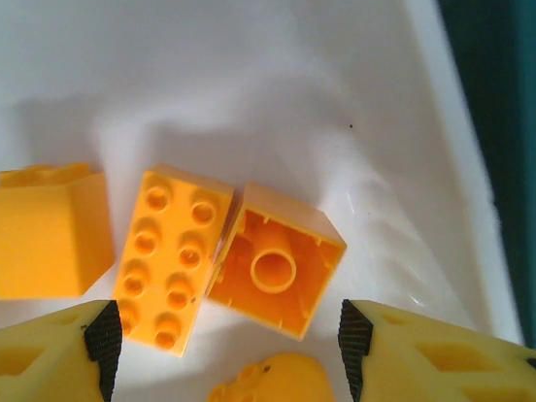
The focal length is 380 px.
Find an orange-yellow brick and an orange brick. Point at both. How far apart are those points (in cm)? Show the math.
Orange-yellow brick: at (46, 214), depth ≈ 11.9 cm
Orange brick: at (283, 249), depth ≈ 11.1 cm
Difference across the image ≈ 7.3 cm
Depth difference = 11.9 - 11.1 = 0.8 cm
Total distance = √(difference across the image² + depth difference²) = √(7.3² + 0.8²) = 7.3 cm
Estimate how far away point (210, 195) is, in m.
0.129
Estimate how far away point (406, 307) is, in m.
0.150
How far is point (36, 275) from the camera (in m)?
0.123
